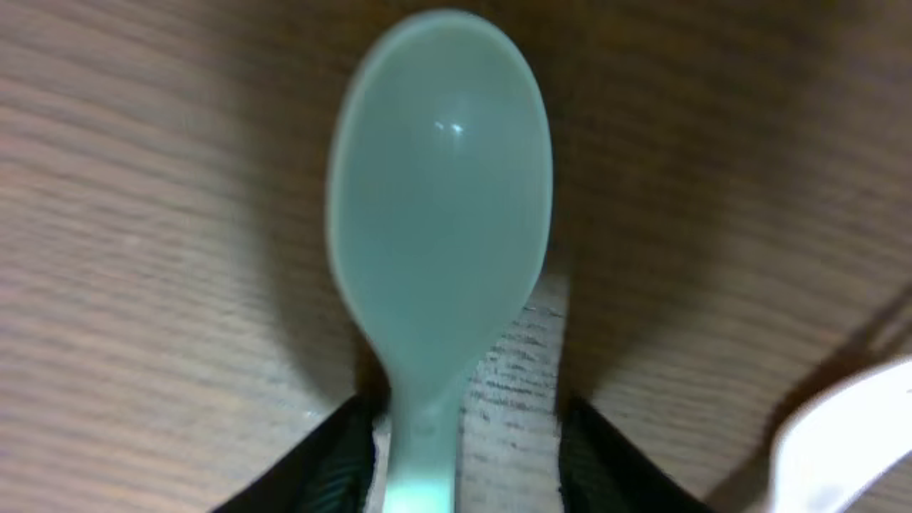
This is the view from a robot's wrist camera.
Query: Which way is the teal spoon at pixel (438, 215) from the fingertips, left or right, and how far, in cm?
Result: 0.2 cm left, more or less.
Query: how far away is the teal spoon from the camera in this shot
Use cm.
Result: I'd estimate 6.9 cm.
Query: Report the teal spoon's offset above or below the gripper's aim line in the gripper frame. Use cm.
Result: Roughly 4.7 cm up.
